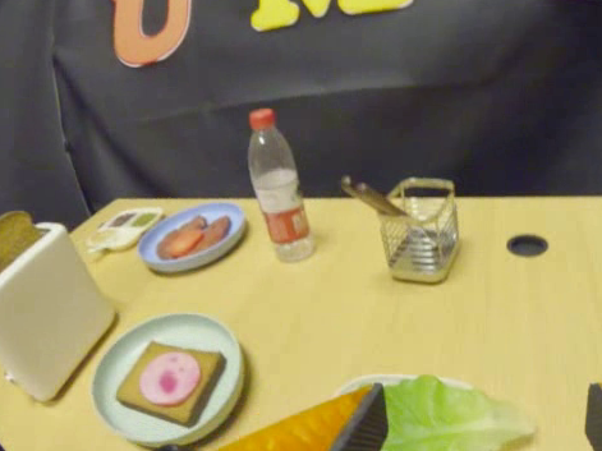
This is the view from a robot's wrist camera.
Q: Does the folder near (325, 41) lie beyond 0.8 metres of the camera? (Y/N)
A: No folder in view, so I can't say.
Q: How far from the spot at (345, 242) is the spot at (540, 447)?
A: Somewhere around 0.454 metres.
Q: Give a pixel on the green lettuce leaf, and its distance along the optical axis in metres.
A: (440, 432), 0.267 metres
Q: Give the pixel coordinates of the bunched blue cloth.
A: There isn't a bunched blue cloth in this view.
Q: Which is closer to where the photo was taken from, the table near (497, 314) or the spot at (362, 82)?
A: The table near (497, 314) is in front.
